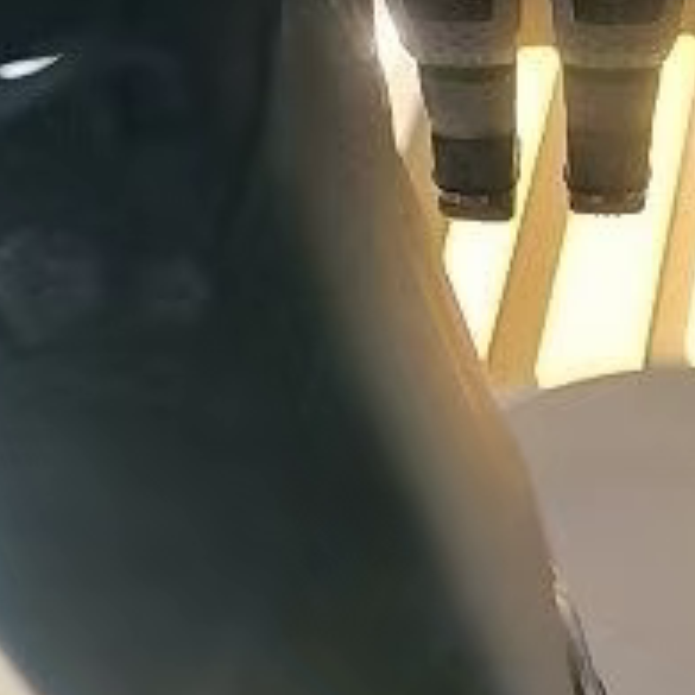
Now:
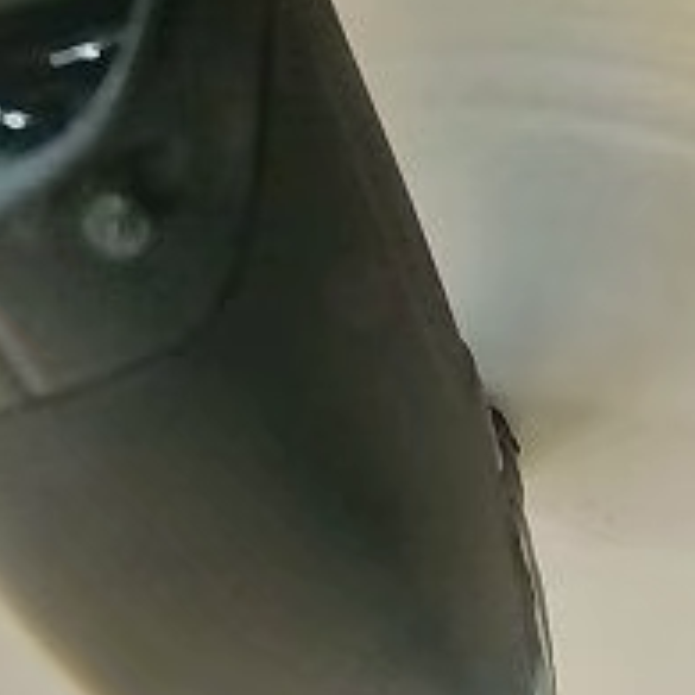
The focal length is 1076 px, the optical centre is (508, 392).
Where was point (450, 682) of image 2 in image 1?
on the gripper
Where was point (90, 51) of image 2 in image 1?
moved
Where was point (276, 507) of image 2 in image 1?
on the gripper
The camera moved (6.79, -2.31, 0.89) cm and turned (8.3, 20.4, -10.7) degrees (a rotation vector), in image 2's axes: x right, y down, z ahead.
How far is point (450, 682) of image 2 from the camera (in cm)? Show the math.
Match in image 1: it moves with the camera, so can't triangulate
Estimated depth ≈ 7.9 cm
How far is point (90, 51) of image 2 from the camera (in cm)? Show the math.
Match in image 1: it moved, so can't triangulate
Estimated depth ≈ 5.0 cm
